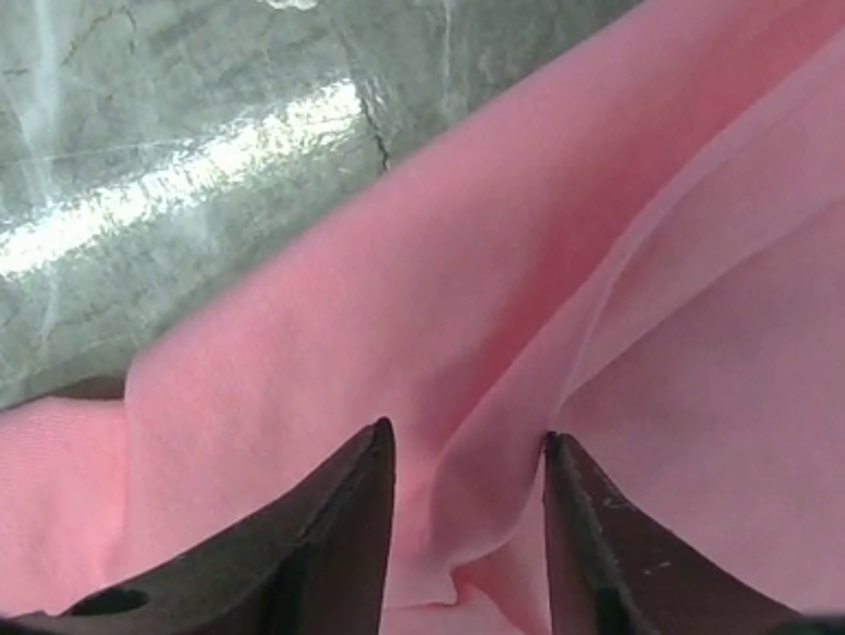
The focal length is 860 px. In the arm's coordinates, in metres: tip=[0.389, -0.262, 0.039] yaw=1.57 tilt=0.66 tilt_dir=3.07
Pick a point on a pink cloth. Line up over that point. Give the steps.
Pink cloth: pixel (839, 241)
Where the gripper would land: (467, 426)
Gap right in the image ≈ 0.071 m
Gap up in the image ≈ 0.035 m
Image right, in the arm's axes = (cos(yaw), sin(yaw)) = (cos(1.57), sin(1.57)) = (0.001, 1.000)
Image up, in the arm's axes = (-sin(yaw), cos(yaw)) = (-1.000, 0.001)
Move = gap right × image right + gap up × image up = 0.071 × (0.001, 1.000) + 0.035 × (-1.000, 0.001) = (-0.035, 0.071) m
New position = tip + move = (0.389, -0.262) + (-0.035, 0.071) = (0.354, -0.191) m
Length of the move = √((-0.035)² + 0.071²) = 0.079 m
Lined up to begin with (within 0.02 m)? 0.079 ≥ 0.02, so no
